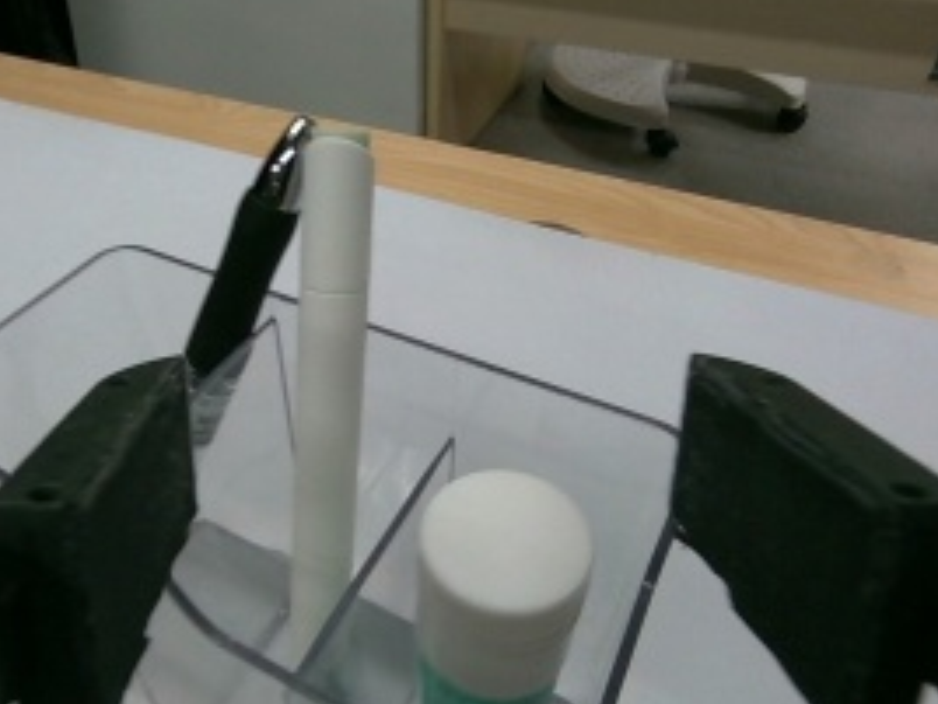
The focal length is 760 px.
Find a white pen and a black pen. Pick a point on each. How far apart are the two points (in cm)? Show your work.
White pen: pixel (334, 355), depth ~ 11.8 cm
Black pen: pixel (243, 285), depth ~ 14.6 cm
Difference across the image ~ 2.3 cm
Depth difference = 14.6 - 11.8 = 2.8 cm
Distance = sqrt(difference across the image**2 + depth difference**2) = sqrt(2.3**2 + 2.8**2) = 3.6 cm
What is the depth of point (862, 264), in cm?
36.0
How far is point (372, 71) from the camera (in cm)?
147.0
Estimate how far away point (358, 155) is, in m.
0.107
